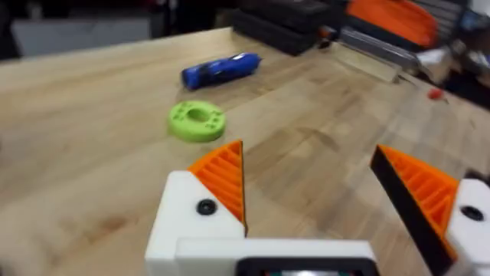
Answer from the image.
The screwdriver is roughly 4.8 centimetres across.
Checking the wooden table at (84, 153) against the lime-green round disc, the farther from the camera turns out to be the lime-green round disc.
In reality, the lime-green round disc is 8.9 centimetres wide.
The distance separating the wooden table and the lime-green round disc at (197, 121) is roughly 17.2 centimetres.
